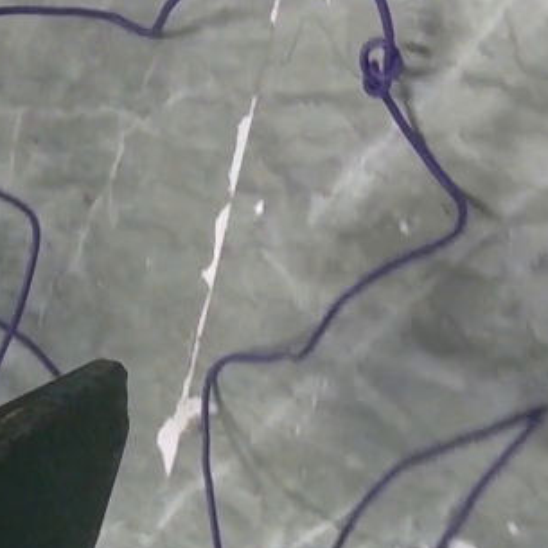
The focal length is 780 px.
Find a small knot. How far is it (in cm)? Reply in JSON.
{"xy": [381, 65], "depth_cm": 16.0}
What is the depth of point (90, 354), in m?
0.223
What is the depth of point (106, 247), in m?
0.207
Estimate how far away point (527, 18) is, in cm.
14.6
